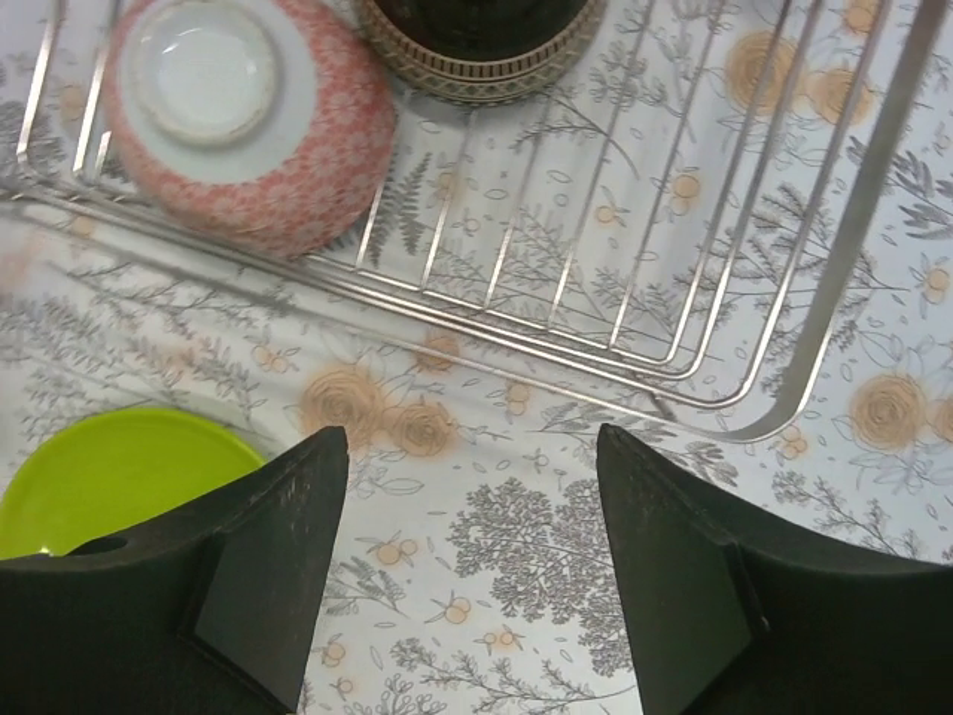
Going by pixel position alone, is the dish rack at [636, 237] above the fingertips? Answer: yes
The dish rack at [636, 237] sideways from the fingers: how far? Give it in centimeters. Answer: 8 centimeters right
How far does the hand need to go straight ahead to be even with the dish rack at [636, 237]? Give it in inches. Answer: 6 inches
